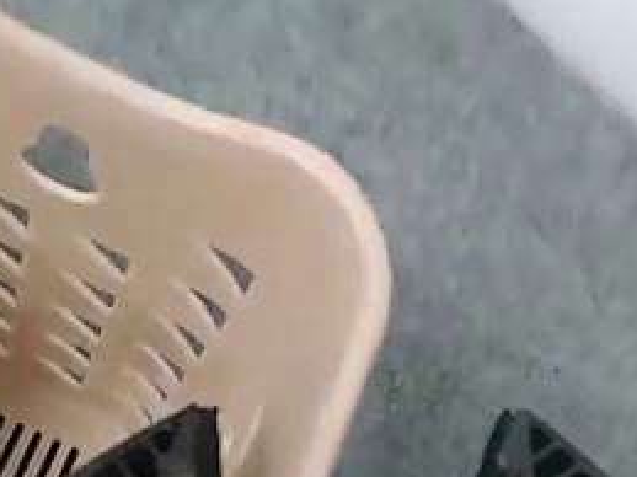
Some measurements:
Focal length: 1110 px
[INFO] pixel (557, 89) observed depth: 0.340 meters
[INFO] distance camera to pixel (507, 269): 0.313 meters
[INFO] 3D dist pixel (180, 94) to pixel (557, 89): 0.115 meters
